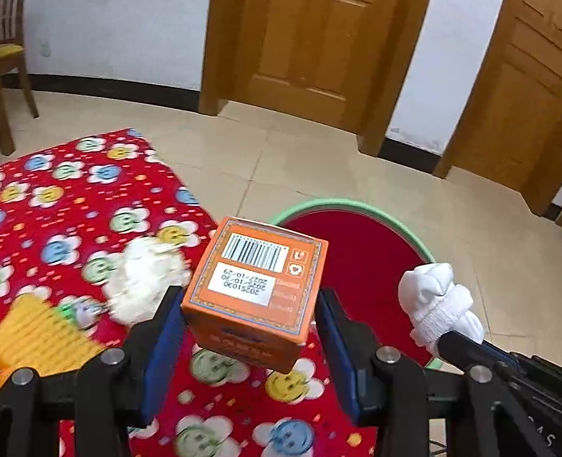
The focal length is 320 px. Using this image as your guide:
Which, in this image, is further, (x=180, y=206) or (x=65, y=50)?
(x=65, y=50)

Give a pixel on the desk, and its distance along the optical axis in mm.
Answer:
(59, 226), 257 mm

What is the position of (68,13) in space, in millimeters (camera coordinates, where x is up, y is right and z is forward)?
(1223, -1190, 1230)

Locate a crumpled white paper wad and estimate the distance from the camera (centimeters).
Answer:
(143, 278), 19.4 centimeters

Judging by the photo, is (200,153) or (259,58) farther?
(259,58)

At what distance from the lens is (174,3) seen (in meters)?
1.223

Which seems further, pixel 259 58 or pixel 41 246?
pixel 259 58

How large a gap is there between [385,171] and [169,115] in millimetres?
1161

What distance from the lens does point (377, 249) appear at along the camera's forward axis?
42.1cm

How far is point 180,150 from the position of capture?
53.46 inches

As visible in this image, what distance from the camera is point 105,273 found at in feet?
0.768

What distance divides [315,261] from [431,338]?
0.117m

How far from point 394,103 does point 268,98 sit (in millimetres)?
708

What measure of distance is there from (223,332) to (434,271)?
131 millimetres

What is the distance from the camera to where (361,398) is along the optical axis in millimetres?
66

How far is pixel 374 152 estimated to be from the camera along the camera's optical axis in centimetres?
162.2

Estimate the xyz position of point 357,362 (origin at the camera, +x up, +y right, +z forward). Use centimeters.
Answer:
(-3.4, 2.0, 7.5)

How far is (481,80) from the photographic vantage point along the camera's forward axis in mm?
1244

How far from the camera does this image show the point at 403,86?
1.361 meters

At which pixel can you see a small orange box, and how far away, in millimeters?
[255,284], 107 millimeters
